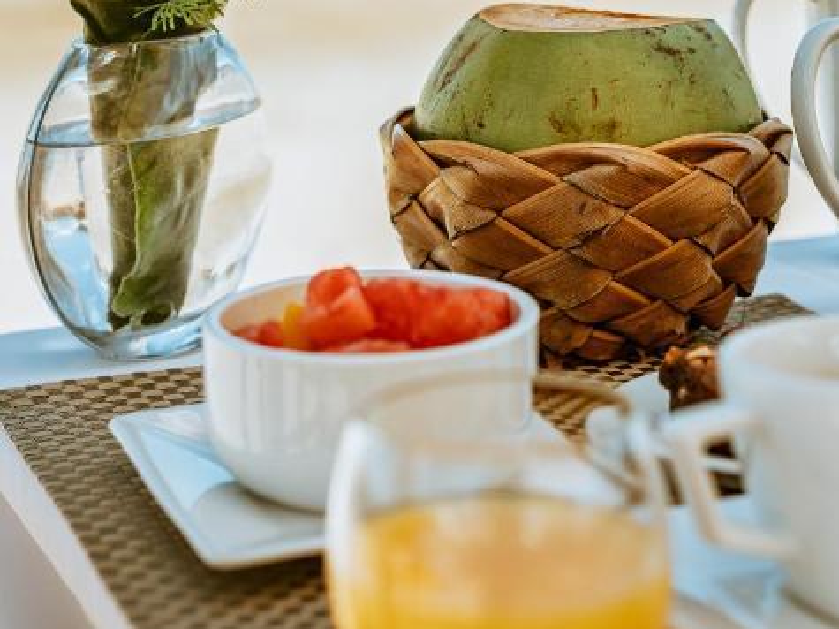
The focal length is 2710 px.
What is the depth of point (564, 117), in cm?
106.8
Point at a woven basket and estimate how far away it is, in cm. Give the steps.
Position in the image: (597, 228)
Endpoints: (393, 211), (763, 239)
Size in the image = √((763 - 393)² + (239 - 211)²) = 371 px
True size ≈ 14.6 cm
Distance = focal length × true size / size in the image = 2710 × 14.6 / 371 = 106.6 cm
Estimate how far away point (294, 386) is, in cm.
87.6
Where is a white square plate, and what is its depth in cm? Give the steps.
Position in the image: (219, 493)
Endpoints: (110, 430), (559, 437)
Size in the image = √((559 - 110)² + (437 - 430)²) = 449 px
True size ≈ 15.0 cm
Distance = focal length × true size / size in the image = 2710 × 15.0 / 449 = 90.5 cm
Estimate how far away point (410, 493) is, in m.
0.743
